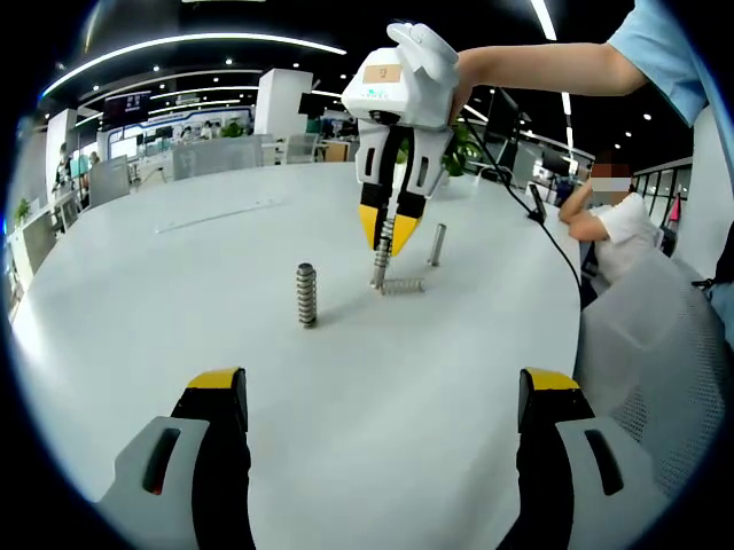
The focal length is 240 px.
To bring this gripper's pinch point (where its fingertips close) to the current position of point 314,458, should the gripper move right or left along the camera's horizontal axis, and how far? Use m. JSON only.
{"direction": "left", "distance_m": 0.039}

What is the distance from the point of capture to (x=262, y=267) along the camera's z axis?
0.882ft

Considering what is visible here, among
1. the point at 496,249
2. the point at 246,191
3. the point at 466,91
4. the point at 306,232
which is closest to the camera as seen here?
the point at 466,91

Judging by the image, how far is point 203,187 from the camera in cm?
59.6

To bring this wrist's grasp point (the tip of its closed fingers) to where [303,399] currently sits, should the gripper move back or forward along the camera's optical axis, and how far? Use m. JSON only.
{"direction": "forward", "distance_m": 0.025}

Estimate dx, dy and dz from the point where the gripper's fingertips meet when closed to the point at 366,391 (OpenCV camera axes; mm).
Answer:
(-11, 28, 39)

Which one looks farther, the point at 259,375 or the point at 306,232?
the point at 306,232

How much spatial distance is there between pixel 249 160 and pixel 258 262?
916mm

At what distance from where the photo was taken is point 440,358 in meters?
0.188

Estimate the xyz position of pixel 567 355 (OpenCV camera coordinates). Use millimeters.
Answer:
(207, 96, 192)

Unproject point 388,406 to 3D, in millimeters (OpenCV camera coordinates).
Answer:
(8, 94, 145)

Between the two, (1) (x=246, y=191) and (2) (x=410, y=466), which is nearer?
(2) (x=410, y=466)

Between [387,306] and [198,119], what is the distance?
6.210 m

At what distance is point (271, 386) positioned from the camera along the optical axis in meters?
0.143

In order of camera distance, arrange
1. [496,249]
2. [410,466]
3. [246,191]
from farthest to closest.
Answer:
[246,191], [496,249], [410,466]

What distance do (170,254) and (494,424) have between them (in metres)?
0.425

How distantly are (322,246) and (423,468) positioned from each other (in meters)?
0.291

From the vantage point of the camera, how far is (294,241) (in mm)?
337

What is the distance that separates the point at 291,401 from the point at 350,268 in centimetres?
18.2

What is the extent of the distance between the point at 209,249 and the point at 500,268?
0.441 metres

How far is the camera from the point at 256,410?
12.4 cm

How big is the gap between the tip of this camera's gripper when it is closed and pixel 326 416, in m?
0.054

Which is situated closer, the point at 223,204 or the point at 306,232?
the point at 306,232

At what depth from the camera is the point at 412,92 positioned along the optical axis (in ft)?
0.389

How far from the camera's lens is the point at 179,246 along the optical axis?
280 millimetres

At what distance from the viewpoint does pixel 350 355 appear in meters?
0.180

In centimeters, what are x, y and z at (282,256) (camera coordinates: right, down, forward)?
(-12.1, -1.5, 29.7)
